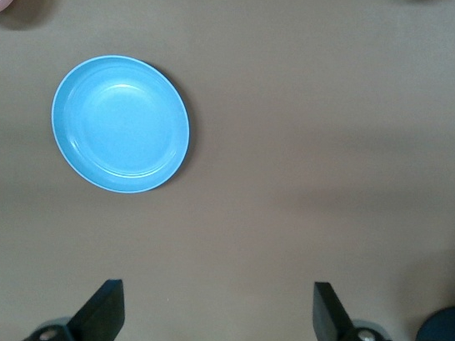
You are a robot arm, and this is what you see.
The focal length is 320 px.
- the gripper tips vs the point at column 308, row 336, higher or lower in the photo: higher
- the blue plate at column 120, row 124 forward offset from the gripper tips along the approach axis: 12.9 in
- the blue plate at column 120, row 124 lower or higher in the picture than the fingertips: higher
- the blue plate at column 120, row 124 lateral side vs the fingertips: left
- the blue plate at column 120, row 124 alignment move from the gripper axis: 6.6 in left; 3.7 in up
